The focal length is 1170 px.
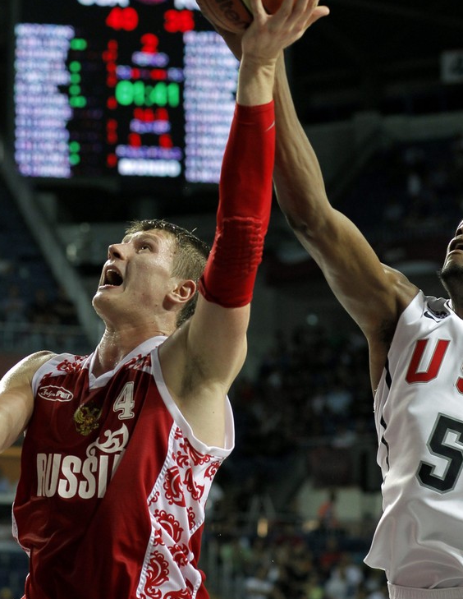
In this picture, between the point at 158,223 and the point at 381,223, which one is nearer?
the point at 158,223

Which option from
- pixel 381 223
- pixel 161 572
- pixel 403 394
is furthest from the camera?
pixel 381 223

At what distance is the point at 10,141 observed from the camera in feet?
49.7

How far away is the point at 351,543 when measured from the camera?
1439cm

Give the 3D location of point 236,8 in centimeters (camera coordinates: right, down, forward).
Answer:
(1, -72, 288)

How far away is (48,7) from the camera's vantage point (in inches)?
599

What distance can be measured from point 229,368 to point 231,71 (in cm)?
1282

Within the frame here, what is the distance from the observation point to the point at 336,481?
1701cm

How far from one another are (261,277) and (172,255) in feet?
64.1

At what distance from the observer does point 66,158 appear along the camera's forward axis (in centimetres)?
1487

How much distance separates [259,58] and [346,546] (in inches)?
483

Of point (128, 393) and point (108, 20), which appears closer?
point (128, 393)

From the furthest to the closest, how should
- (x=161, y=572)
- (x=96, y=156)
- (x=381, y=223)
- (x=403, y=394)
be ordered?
(x=381, y=223) > (x=96, y=156) > (x=403, y=394) > (x=161, y=572)

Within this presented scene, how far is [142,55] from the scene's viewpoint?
48.9 feet

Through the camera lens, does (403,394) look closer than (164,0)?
Yes

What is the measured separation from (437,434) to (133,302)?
0.96 m

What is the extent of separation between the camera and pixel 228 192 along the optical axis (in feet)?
8.78

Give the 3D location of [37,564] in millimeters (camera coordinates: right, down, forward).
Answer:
(-466, 634, 2805)

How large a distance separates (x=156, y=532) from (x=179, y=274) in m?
0.73

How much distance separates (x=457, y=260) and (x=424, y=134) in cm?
1929

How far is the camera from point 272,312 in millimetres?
22742

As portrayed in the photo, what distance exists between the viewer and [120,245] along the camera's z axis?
3.18 metres

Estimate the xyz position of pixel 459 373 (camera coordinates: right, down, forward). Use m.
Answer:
(0.67, 0.22, 3.43)
